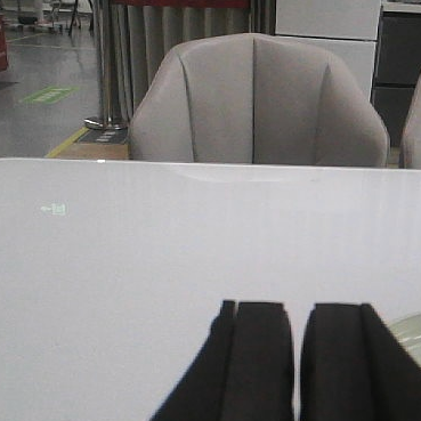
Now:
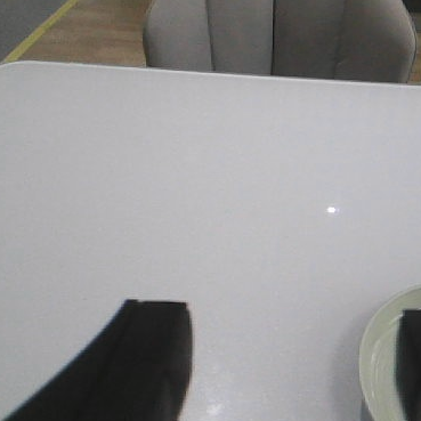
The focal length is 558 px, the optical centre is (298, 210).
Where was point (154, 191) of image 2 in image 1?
[136, 254]
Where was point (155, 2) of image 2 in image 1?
[140, 112]
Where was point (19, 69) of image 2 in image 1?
[4, 163]
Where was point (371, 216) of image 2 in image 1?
[360, 268]
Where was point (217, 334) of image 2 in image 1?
hidden
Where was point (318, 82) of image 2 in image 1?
[298, 168]
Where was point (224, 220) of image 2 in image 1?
[208, 276]
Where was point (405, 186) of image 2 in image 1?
[392, 243]
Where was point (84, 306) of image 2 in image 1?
[57, 353]
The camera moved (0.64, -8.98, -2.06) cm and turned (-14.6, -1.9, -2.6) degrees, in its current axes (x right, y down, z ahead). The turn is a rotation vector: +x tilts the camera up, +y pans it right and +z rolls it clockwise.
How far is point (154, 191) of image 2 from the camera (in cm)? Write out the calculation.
Match in image 1: (136, 254)
Lens distortion: small
Corrected for the turn = (136, 254) rotated by (14.6, 1.9, 2.6) degrees = (155, 104)
Disparity in y = 104 - 191 = -87 px
Pixels from centre = 104 - 210 = -106 px
Depth = (focal length × move down - pixels from centre × move ahead) / disparity = (558 × (-8.98) - (-106) × (-2.06)) / (-87) = (-5010.84 - 218.36) / (-87) = -5229.2 / (-87) = 60.1 cm
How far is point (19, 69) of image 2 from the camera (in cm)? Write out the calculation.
Match in image 1: (4, 163)
Lens distortion: small
Corrected for the turn = (4, 163) rotated by (14.6, 1.9, 2.6) degrees = (17, 2)
Disparity in y = 2 - 69 = -67 px
Pixels from centre = 2 - 210 = -208 px
Depth = (focal length × move down - pixels from centre × move ahead) / disparity = (558 × (-8.98) - (-208) × (-2.06)) / (-67) = (-5010.84 - 428.48) / (-67) = -5439.32 / (-67) = 81.2 cm
